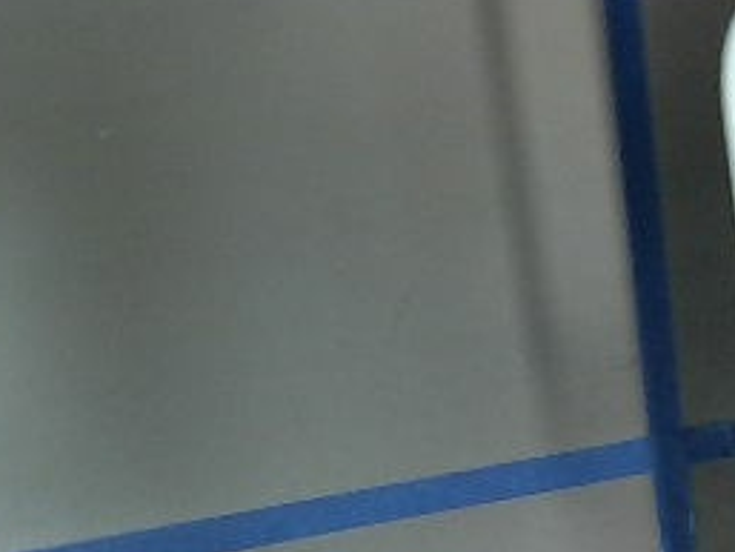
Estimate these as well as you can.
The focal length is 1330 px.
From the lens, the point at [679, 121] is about 35.7 centimetres away.
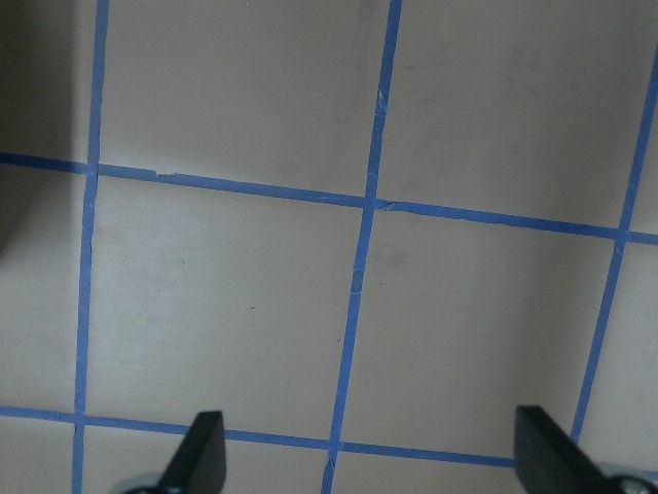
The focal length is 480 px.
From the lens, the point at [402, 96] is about 42.1 centimetres away.
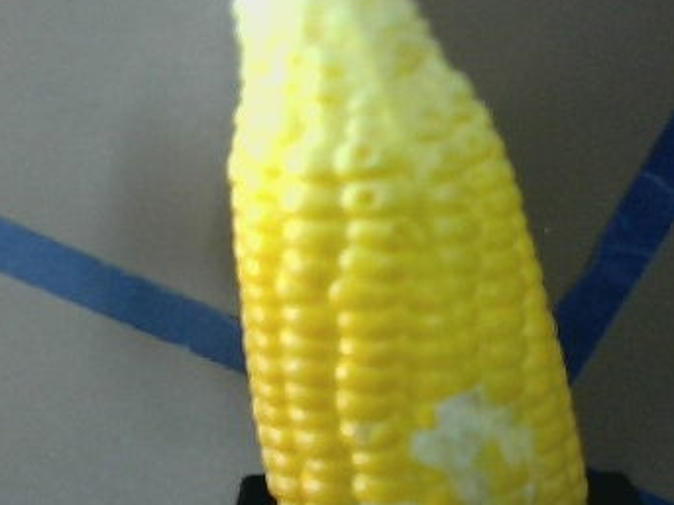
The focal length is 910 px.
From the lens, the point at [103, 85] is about 15.0 centimetres away.
